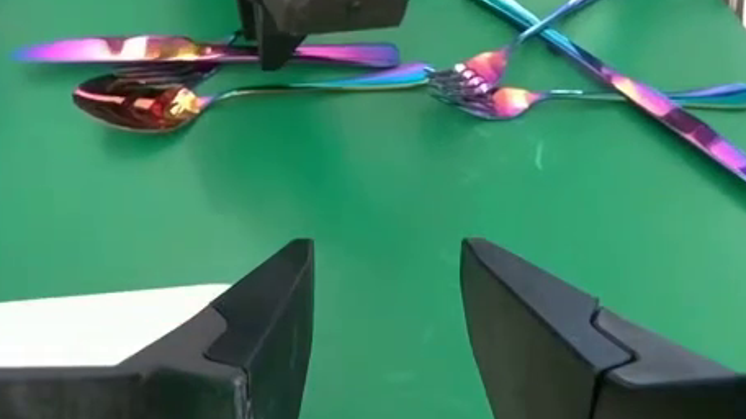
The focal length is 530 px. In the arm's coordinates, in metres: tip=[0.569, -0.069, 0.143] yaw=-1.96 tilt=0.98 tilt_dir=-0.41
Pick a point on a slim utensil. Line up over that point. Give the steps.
Slim utensil: at (645, 97)
Spot straight below the gripper: (362, 414)
Error right in the image ≈ 0.171 m
Error up in the image ≈ 0.172 m
Image right, in the arm's axes = (cos(yaw), sin(yaw)) = (cos(-1.96), sin(-1.96)) = (-0.379, -0.925)
Image up, in the arm's axes = (-sin(yaw), cos(yaw)) = (0.925, -0.379)
Move = error right × image right + error up × image up = 0.171 × (-0.379, -0.925) + 0.172 × (0.925, -0.379) = (0.094, -0.223) m
New position = tip + move = (0.569, -0.069) + (0.094, -0.223) = (0.663, -0.292) m
Distance to move = √(0.094² + (-0.223)²) = 0.242 m
Lined up already (within 0.02 m)? 0.242 ≥ 0.02, so no
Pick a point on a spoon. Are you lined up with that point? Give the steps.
Spoon: at (139, 108)
Spot straight below the gripper: (362, 414)
Error right in the image ≈ -0.119 m
Error up in the image ≈ 0.149 m
Image right, in the arm's axes = (cos(yaw), sin(yaw)) = (cos(-1.96), sin(-1.96)) = (-0.379, -0.925)
Image up, in the arm's axes = (-sin(yaw), cos(yaw)) = (0.925, -0.379)
Move = error right × image right + error up × image up = -0.119 × (-0.379, -0.925) + 0.149 × (0.925, -0.379) = (0.183, 0.054) m
New position = tip + move = (0.569, -0.069) + (0.183, 0.054) = (0.752, -0.015) m
Distance to move = √(0.183² + 0.054²) = 0.191 m
Lined up (within 0.02 m)? 0.191 ≥ 0.02, so no
